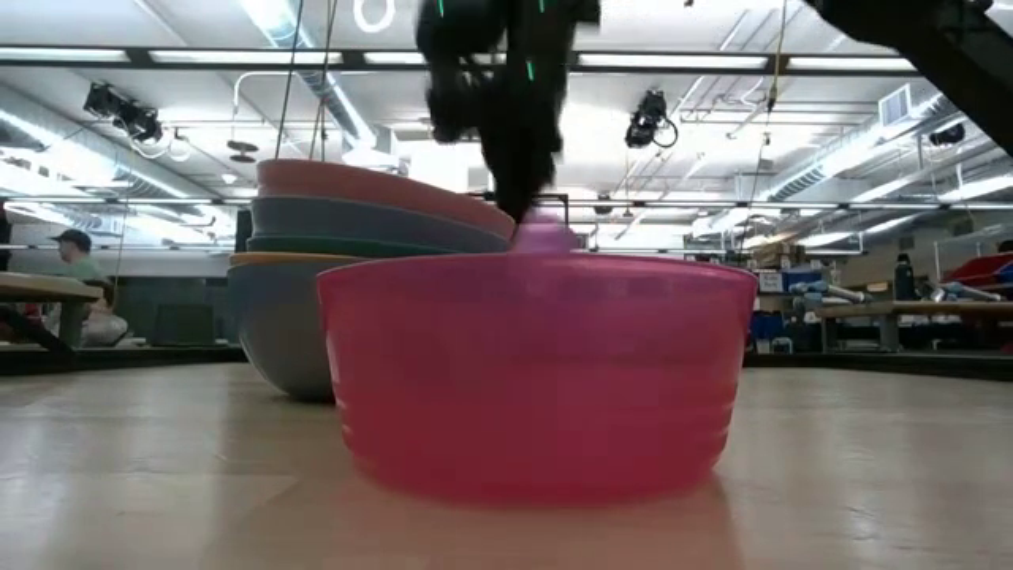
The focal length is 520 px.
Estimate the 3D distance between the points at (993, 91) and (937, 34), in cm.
5.7
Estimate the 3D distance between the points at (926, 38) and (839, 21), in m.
0.068
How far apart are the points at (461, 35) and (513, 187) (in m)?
0.136
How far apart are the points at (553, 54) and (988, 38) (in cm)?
31.6
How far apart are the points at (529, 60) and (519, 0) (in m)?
0.058
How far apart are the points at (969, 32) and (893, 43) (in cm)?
4.7
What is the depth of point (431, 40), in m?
0.438
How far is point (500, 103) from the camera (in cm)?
34.3
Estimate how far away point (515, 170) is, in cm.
41.9
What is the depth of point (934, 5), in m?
0.380
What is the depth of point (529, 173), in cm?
41.3
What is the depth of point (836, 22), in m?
0.438
